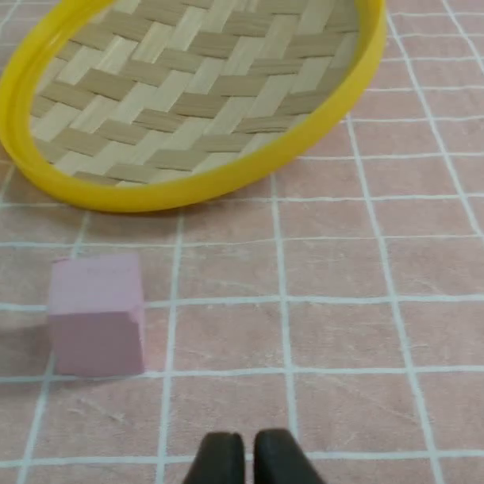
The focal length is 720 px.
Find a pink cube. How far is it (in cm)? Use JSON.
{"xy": [97, 300], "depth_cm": 26.9}
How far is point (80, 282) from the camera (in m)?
0.28
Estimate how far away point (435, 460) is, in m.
0.25
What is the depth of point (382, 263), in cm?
33.1
